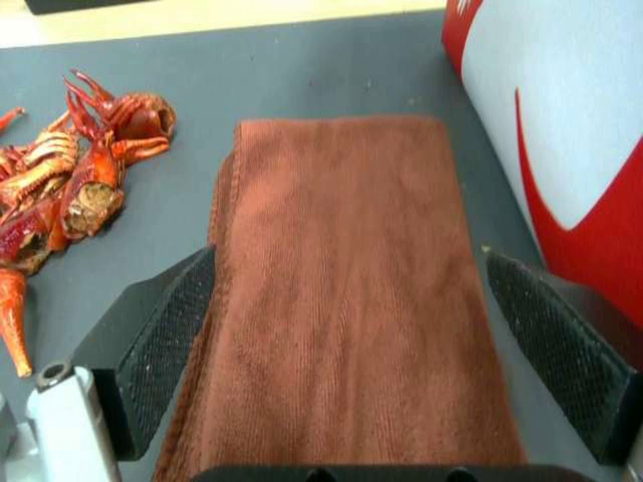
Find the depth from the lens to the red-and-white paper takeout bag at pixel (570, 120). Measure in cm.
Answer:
Approx. 12.1 cm.
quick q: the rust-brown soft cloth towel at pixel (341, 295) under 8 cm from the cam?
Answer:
No.
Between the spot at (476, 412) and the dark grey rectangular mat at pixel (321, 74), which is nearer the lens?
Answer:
The spot at (476, 412).
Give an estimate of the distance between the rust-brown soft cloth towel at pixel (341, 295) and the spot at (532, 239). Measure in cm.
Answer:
Approx. 10.4 cm.
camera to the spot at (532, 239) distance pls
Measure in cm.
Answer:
Approx. 16.6 cm.
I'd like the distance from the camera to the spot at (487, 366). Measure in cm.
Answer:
Approx. 13.1 cm.
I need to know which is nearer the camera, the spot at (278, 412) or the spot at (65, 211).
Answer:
The spot at (278, 412).
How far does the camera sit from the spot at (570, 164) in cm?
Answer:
Approx. 12.1 cm.
